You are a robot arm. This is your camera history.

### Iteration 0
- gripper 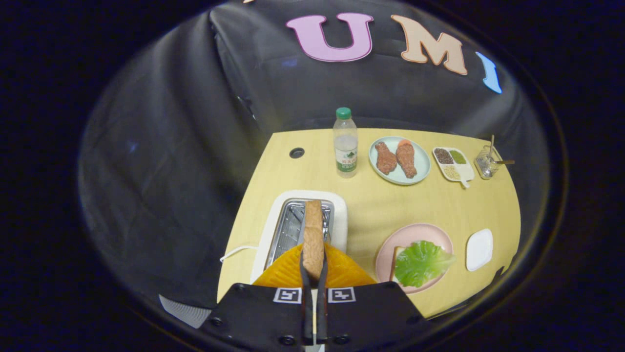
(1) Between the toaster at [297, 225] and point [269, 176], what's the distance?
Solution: 313 millimeters.
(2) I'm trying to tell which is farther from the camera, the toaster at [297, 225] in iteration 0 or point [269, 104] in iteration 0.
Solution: Point [269, 104] in iteration 0.

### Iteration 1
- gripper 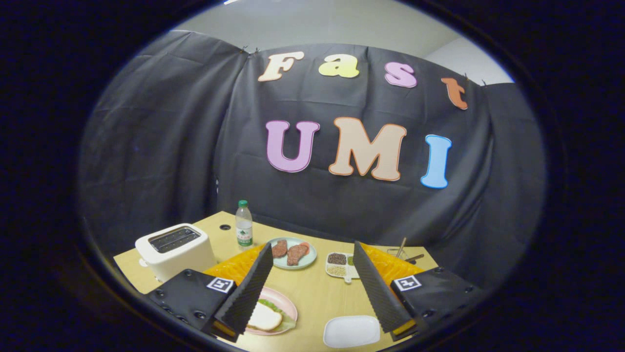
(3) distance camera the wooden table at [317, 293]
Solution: 371 millimeters.
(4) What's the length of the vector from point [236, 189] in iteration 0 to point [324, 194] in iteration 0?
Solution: 582 millimeters.
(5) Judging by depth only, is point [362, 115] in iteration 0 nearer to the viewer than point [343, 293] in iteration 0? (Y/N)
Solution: N.
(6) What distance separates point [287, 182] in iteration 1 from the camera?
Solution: 860 millimeters.
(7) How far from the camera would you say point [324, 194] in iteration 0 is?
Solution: 254 millimeters.
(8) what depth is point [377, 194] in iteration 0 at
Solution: 423 millimeters.
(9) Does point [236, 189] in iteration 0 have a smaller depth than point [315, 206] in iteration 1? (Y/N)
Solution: Y.
